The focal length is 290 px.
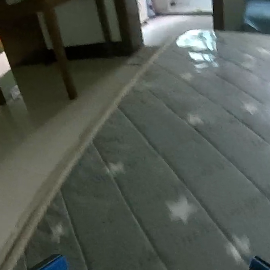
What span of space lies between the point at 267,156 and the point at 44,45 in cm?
269.3

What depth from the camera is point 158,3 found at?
3.625m

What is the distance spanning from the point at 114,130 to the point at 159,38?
2.519m

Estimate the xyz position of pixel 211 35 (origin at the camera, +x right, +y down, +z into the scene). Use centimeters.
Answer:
(16.5, -23.0, 59.8)

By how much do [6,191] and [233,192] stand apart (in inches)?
53.89

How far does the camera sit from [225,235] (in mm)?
198

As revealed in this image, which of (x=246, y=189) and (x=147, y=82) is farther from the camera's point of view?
(x=147, y=82)

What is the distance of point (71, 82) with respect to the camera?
6.089 feet

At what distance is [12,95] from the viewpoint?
234.5 cm

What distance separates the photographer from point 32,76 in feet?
8.528

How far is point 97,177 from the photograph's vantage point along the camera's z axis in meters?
0.277

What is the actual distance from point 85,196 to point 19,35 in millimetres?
2858

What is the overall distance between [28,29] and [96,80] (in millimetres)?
1065

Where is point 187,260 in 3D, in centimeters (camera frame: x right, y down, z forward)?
(3.7, 8.9, 18.7)

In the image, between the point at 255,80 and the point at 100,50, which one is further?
the point at 100,50

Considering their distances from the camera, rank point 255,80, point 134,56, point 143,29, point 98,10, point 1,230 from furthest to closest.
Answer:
point 143,29 > point 134,56 > point 98,10 > point 1,230 > point 255,80

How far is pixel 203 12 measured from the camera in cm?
346.7

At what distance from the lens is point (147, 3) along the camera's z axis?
3.416 metres

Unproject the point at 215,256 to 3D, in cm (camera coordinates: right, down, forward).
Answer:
(5.8, 8.6, 18.6)

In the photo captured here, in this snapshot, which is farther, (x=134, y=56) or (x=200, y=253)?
(x=134, y=56)

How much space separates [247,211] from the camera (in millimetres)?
212

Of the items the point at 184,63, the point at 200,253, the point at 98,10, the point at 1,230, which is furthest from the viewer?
the point at 98,10

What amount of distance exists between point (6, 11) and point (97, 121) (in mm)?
1636
